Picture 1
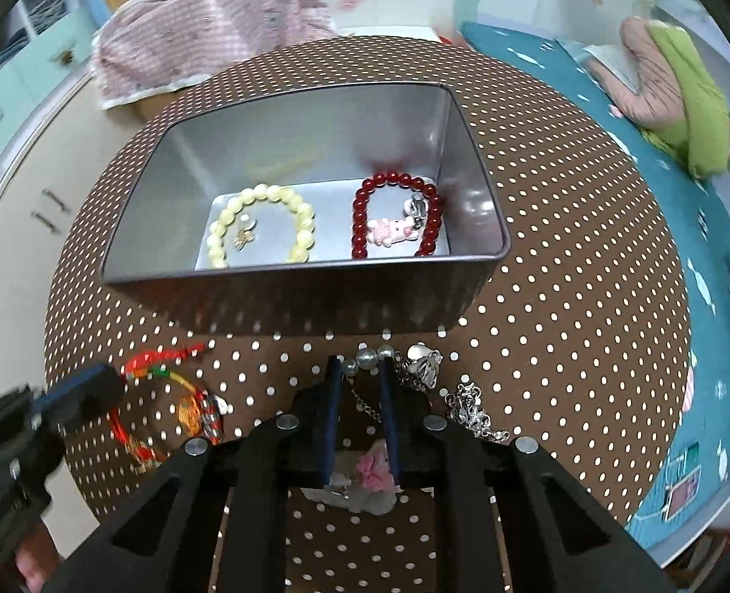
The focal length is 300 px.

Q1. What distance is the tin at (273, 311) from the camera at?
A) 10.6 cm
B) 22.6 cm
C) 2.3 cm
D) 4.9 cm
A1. A

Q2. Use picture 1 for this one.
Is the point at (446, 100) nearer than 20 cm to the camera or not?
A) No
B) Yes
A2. B

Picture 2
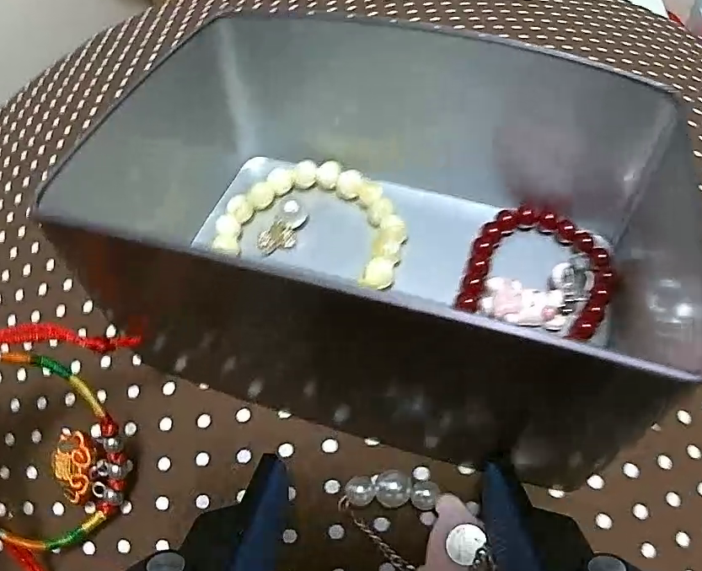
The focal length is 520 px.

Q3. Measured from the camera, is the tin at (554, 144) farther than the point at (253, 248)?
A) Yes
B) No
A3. B

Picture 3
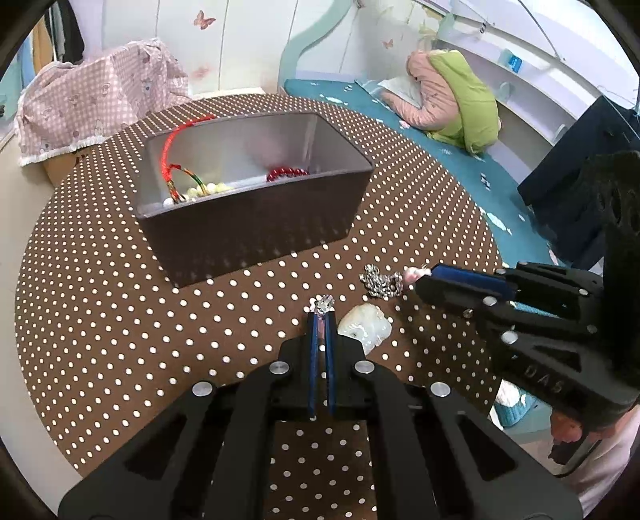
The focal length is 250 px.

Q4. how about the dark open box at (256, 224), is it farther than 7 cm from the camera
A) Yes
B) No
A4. A

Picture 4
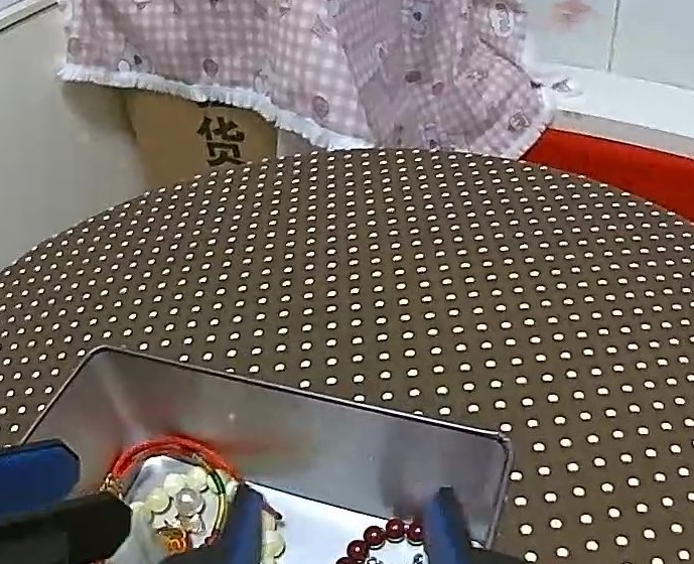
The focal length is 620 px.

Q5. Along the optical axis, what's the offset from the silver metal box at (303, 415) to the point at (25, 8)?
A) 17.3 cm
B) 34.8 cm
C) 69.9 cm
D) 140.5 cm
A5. C

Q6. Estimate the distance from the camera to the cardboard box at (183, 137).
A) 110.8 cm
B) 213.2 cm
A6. A

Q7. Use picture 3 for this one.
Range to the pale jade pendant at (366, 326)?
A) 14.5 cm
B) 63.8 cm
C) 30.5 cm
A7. A

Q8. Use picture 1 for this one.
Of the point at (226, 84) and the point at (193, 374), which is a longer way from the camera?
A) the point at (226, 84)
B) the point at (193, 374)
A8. A

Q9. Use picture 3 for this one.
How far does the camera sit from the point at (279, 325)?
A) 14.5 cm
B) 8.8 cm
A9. A

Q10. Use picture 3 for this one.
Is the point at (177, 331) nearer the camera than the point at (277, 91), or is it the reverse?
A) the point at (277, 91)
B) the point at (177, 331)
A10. B

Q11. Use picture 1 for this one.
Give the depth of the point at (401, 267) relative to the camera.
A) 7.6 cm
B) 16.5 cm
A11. A

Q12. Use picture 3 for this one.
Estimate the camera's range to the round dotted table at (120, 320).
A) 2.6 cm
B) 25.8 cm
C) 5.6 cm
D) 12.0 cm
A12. D

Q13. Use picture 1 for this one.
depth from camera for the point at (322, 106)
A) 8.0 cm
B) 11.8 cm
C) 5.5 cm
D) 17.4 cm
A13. B

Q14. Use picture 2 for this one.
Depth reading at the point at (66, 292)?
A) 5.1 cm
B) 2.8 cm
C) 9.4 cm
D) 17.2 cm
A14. D

